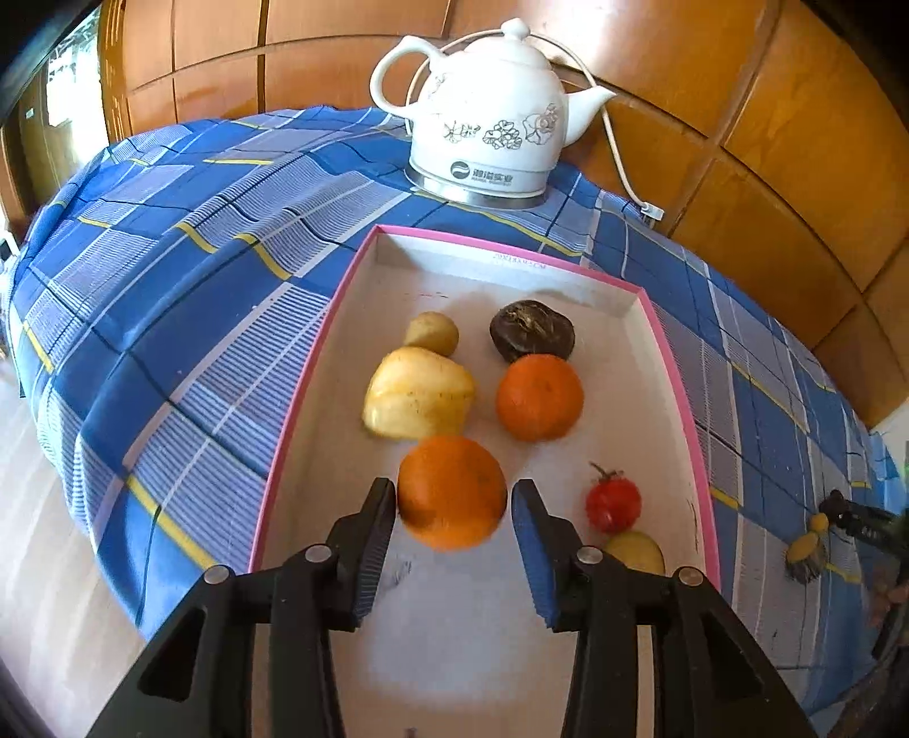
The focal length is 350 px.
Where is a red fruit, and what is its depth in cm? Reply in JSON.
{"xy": [614, 504], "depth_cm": 13.1}
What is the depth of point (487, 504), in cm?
10.0
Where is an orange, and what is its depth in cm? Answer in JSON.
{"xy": [451, 491], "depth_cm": 9.9}
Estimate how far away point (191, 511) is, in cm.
11.3
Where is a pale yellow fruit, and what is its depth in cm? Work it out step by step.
Pixel: (417, 394)
Endpoints: (369, 381), (468, 414)
Apparent size = √((468 - 369)² + (414 - 381)²) = 104 px
Real size ≈ 4.3 cm
Depth = focal length × real size / apparent size = 350 × 4.3 / 104 = 14.5 cm
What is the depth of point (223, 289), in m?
0.168
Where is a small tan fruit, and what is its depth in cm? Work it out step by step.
Pixel: (433, 332)
Endpoints: (408, 326), (459, 338)
Apparent size = √((459 - 408)² + (338 - 326)²) = 52 px
Real size ≈ 2.5 cm
Depth = focal length × real size / apparent size = 350 × 2.5 / 52 = 16.8 cm
